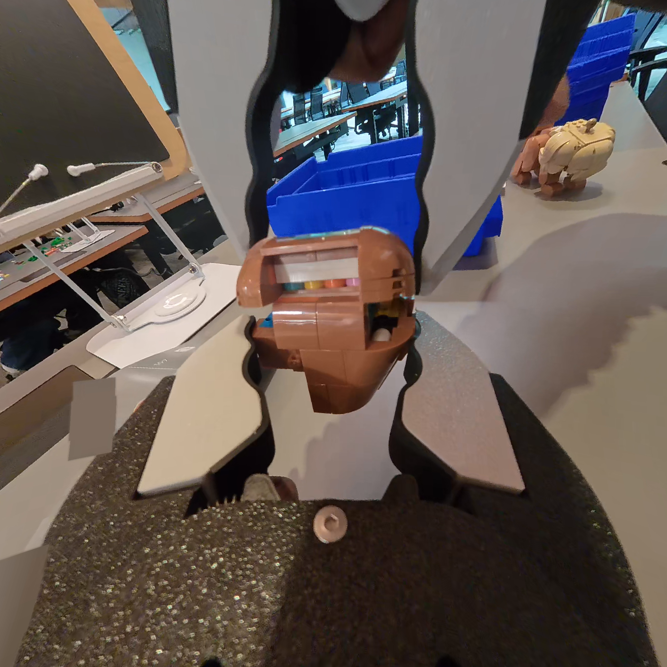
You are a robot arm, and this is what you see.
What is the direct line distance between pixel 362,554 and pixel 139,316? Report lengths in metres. 0.458 metres
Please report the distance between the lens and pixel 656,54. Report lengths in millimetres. 1472 millimetres
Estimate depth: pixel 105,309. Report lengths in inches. 92.4 inches
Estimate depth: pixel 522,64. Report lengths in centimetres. 6.4 centimetres
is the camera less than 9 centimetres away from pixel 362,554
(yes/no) yes
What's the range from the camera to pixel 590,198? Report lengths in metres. 0.380 metres
